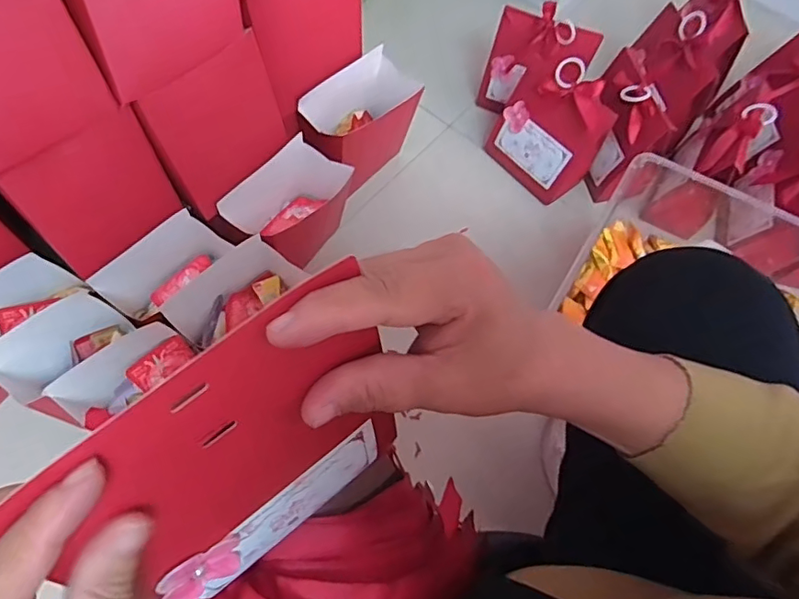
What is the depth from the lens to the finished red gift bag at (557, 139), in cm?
81.1
